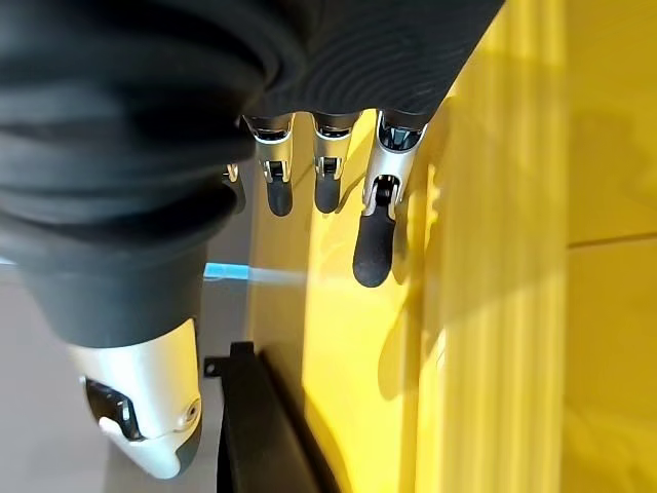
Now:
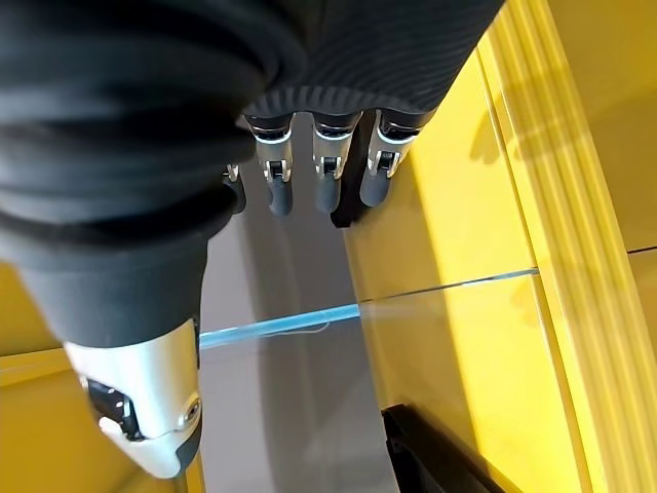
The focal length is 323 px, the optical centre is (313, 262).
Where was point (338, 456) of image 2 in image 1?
hidden
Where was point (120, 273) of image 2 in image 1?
on the gripper
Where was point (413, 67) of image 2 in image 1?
on the gripper
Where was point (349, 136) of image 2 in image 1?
on the gripper
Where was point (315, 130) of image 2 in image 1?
on the gripper
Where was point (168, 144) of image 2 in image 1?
on the gripper
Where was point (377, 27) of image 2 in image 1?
on the gripper
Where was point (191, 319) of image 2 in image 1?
on the gripper
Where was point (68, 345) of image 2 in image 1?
on the gripper
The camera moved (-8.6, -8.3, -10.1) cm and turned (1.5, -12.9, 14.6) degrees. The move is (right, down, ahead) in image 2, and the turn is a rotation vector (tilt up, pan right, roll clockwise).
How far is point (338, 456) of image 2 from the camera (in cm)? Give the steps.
Same point in image 1: hidden, so can't triangulate
Depth ≈ 78.4 cm
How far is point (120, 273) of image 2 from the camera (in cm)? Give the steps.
Same point in image 1: it moves with the camera, so can't triangulate
Depth ≈ 5.4 cm
